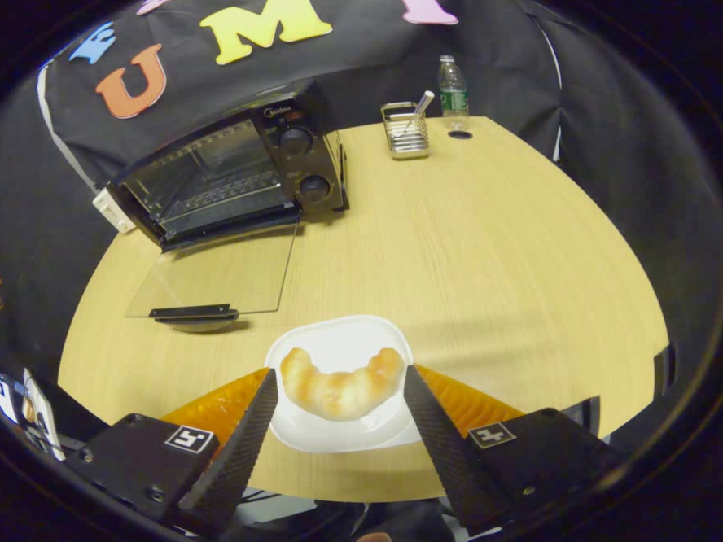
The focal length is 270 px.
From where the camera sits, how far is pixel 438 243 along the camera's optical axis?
0.289 m

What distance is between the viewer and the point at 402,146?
40.1 cm

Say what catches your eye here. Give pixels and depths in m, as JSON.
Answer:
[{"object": "croissant", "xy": [340, 382], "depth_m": 0.197}, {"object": "plate", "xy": [342, 349], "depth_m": 0.227}]

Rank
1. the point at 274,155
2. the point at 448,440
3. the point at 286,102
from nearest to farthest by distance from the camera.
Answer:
1. the point at 448,440
2. the point at 286,102
3. the point at 274,155

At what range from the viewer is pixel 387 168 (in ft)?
1.332

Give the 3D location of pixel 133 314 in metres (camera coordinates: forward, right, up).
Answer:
(0.309, -0.389, -0.086)

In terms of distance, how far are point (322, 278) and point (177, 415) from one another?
228mm

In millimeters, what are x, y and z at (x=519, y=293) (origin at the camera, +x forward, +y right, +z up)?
(230, 164, -25)

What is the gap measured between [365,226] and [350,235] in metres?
0.024

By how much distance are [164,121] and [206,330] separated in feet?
2.565

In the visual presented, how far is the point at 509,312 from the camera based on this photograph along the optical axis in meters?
0.221

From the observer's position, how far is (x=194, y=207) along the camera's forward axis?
34.3cm

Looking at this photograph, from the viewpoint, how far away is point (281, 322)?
0.861ft

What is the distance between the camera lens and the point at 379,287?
0.269m

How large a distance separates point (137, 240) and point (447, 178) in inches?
27.37

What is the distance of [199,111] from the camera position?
50.8 cm

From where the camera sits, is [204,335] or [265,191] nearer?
[204,335]

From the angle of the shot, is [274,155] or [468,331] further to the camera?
[274,155]
